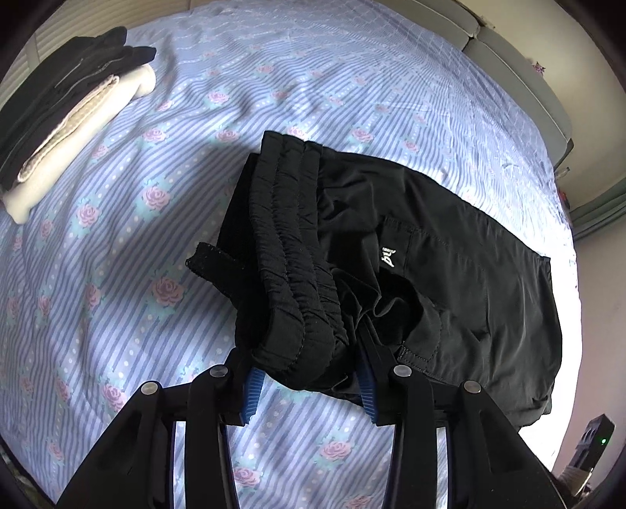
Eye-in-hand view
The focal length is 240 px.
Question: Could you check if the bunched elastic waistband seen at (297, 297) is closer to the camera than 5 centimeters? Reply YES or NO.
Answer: NO.

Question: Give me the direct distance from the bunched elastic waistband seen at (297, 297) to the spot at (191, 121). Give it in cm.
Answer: About 19.1 centimeters.

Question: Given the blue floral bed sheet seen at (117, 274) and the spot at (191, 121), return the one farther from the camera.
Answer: The spot at (191, 121).

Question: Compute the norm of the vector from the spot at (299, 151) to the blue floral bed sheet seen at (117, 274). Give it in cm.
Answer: About 14.4 centimeters.

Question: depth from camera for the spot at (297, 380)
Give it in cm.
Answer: About 8.5 centimeters.

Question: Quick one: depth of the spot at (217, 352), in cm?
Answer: About 12.2 centimeters.

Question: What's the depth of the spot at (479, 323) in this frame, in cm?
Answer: About 17.6 centimeters.

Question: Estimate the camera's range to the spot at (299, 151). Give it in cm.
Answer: About 14.1 centimeters.

